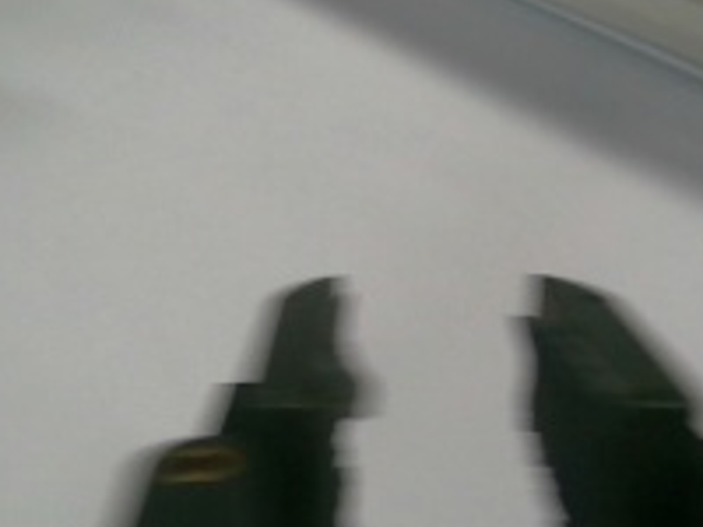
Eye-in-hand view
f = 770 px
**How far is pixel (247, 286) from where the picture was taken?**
23 centimetres

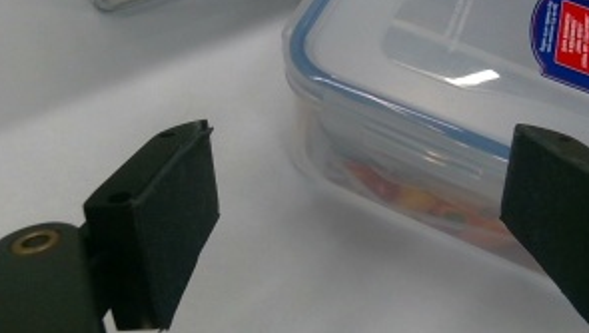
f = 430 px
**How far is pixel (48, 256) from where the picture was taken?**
7 centimetres

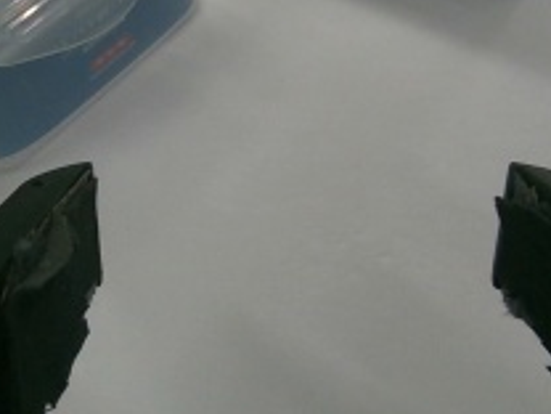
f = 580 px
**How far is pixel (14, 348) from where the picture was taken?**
7 centimetres

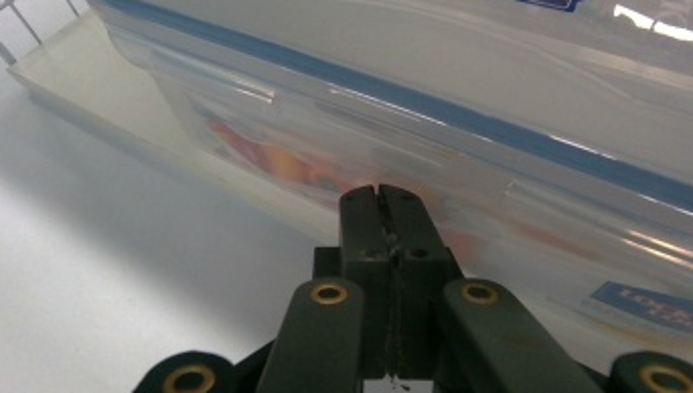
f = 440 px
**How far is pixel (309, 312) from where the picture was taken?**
7 centimetres

